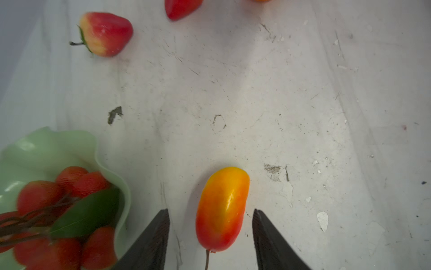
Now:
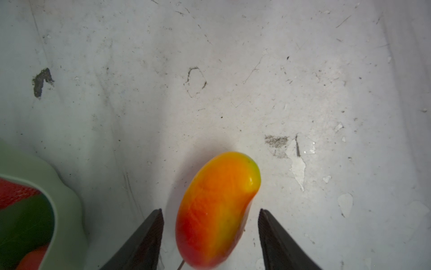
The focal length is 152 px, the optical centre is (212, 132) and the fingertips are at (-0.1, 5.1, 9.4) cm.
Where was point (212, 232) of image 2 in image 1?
[218, 222]
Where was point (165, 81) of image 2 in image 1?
[198, 122]
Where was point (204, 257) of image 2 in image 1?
[214, 241]
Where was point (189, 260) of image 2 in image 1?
[203, 243]
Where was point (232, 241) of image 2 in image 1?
[232, 231]
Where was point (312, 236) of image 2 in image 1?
[299, 244]
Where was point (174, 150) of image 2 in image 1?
[200, 168]
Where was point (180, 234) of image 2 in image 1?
[198, 226]
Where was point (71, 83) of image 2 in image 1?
[134, 117]
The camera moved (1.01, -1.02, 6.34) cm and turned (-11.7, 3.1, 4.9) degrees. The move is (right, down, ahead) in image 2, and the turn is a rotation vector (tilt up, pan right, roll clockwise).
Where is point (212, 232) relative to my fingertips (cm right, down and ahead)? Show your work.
Match in image 1: (218, 222)
Lens distortion: small
Without the rotation = (218, 222) rotated by (11.7, -3.1, -4.9) degrees = (215, 184)
Disparity in y = 184 - 232 = -48 px
Pixels from centre = 184 - 132 = 52 px
Depth = (focal length * move down - pixels from centre * move ahead) / disparity = (152 * (-1.02) - 52 * 6.34) / (-48) = (-155.04 - 329.68) / (-48) = -484.72 / (-48) = 10.1 cm
Right of the camera ~ 0.0 cm
Down from the camera ~ 6.2 cm
Offset = (right, down, depth) - fingertips = (0.0, 6.2, 10.1) - (-0.1, 5.1, 9.4) = (0.1, 1.1, 0.7) cm
If I closed now, would that point be between the fingertips? maybe
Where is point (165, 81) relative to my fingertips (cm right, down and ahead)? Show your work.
Match in image 1: (198, 122)
Lens distortion: small
Without the rotation = (198, 122) rotated by (11.7, -3.1, -4.9) degrees = (187, 91)
Disparity in x = 187 - 165 = 22 px
Pixels from centre = 187 - 212 = -25 px
Depth = (focal length * move right - pixels from centre * move ahead) / disparity = (152 * 1.01 - (-25) * 6.34) / 22 = (153.52 - (-158.5)) / 22 = 312.02 / 22 = 14.2 cm
Right of the camera ~ -4.4 cm
Down from the camera ~ -4.4 cm
Offset = (right, down, depth) - fingertips = (-4.4, -4.4, 14.2) - (-0.1, 5.1, 9.4) = (-4.3, -9.5, 4.8) cm
If I closed now, would that point be between the fingertips? no
